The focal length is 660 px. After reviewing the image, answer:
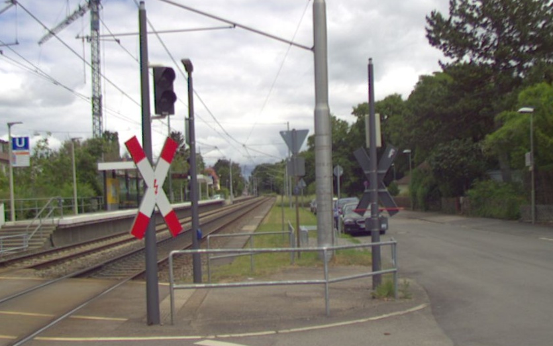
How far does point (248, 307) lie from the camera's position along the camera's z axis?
9761 millimetres

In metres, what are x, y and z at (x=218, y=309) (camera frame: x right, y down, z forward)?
(-0.86, 1.95, 9.54)

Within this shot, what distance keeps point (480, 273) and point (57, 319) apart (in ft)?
30.9

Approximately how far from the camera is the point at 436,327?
7.98 m

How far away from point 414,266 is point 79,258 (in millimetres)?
10636

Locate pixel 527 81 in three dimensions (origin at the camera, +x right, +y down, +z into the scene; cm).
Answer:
(1535, -542, 4183)

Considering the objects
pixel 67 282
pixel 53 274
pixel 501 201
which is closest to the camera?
pixel 67 282

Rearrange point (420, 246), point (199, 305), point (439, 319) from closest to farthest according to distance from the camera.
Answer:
point (439, 319)
point (199, 305)
point (420, 246)

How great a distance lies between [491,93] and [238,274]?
3470 centimetres

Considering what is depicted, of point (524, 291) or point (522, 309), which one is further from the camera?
point (524, 291)

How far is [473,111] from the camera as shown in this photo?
47.9 meters

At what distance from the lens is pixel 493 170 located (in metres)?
50.7

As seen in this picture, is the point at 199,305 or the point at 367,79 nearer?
the point at 199,305

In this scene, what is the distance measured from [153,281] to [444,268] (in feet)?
22.8

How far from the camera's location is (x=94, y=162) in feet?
135

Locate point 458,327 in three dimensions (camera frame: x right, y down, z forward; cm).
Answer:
(218, 180, 795)

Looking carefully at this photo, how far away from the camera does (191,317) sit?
351 inches

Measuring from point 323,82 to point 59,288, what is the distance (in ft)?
28.3

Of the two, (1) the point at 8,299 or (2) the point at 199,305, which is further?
(1) the point at 8,299

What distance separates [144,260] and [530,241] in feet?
43.1

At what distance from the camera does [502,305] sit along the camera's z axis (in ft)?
31.9

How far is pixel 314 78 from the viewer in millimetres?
17454

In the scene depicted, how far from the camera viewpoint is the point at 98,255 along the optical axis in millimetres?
22641
